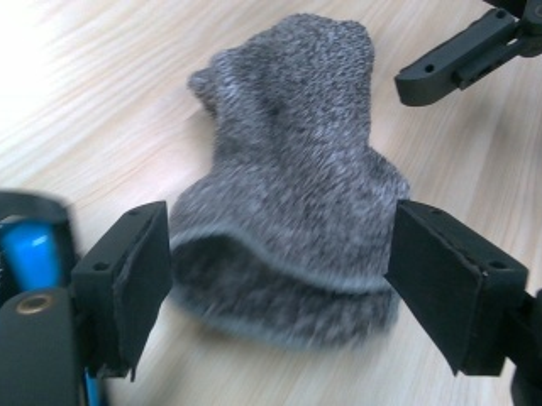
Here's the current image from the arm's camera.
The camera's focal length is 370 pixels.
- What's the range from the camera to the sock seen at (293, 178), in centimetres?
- Maybe 14.3 centimetres.
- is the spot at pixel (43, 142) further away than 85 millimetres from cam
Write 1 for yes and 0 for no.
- 1
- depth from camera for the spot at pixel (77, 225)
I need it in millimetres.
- The spot at pixel (77, 225) sits about 152 millimetres away.
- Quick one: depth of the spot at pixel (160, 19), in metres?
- 0.232 metres or so.
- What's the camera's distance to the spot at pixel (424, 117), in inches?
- That's 9.7 inches.
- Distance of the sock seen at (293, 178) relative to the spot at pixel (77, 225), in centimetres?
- It comes to 9.4 centimetres.
